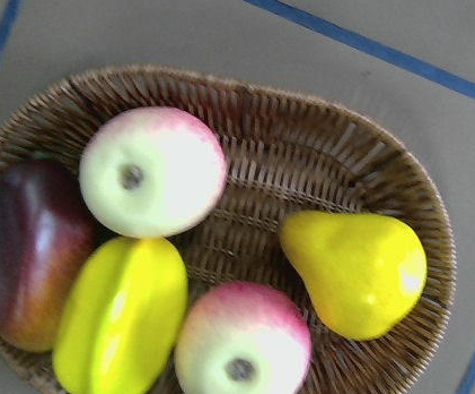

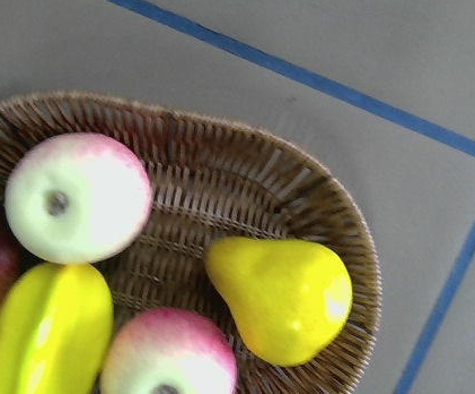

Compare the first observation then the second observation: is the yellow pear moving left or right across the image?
left
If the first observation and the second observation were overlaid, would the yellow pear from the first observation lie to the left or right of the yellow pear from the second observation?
right
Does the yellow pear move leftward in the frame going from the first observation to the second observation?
yes
